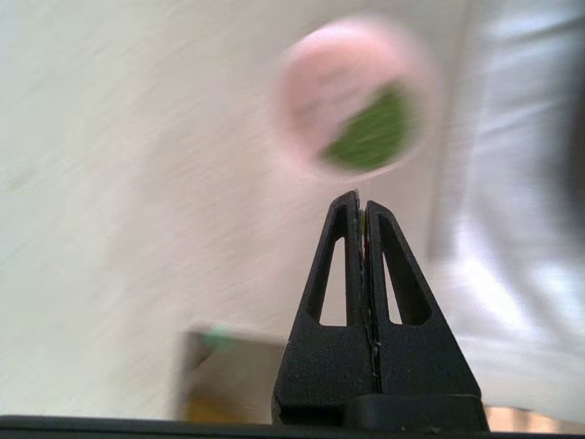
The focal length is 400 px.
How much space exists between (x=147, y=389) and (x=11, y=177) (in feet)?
0.767

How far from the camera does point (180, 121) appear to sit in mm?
367

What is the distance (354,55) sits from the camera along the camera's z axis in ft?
1.151

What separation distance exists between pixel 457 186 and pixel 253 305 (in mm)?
217

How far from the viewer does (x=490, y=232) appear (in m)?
0.351

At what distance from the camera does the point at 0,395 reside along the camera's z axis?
0.394m

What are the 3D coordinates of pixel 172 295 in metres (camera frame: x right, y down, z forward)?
(-0.111, 0.070, 0.376)

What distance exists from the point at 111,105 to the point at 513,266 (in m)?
0.396

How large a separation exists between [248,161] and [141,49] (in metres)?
0.140

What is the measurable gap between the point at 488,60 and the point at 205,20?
0.258m

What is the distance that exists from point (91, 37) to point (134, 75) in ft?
0.171

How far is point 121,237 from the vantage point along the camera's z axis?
14.77 inches

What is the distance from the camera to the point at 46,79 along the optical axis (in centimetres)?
37.4

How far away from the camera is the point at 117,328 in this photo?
0.381 m

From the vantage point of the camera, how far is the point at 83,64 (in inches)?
14.63

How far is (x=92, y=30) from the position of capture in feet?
1.215

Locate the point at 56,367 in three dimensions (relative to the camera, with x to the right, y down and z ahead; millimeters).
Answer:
(-223, 141, 388)

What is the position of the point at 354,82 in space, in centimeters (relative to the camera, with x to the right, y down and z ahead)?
(5.7, -12.3, 35.5)
